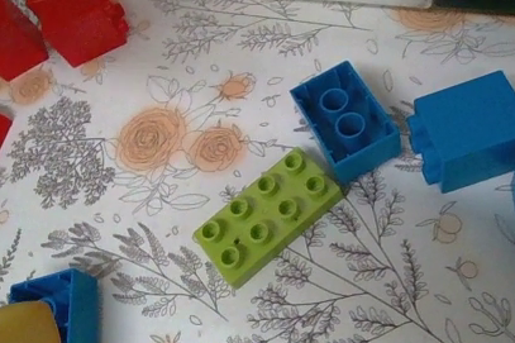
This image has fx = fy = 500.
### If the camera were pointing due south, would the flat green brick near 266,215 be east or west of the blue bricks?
east

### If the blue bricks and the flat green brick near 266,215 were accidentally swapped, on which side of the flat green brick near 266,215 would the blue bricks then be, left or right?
left

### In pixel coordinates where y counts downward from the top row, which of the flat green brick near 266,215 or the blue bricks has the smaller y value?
the blue bricks

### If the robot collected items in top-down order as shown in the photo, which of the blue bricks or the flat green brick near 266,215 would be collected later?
the flat green brick

